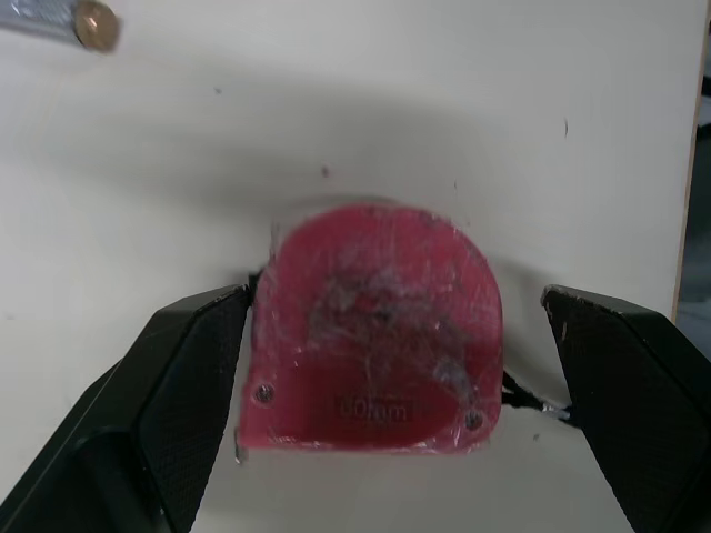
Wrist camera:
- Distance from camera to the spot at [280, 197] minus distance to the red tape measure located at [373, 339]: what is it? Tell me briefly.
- 0.027 m behind.
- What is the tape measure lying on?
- A white surface.
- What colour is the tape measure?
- Pinkish red.
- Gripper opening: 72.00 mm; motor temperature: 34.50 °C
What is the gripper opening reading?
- The gripper opening reads 72.00 mm.
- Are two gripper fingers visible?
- Yes, two are visible.
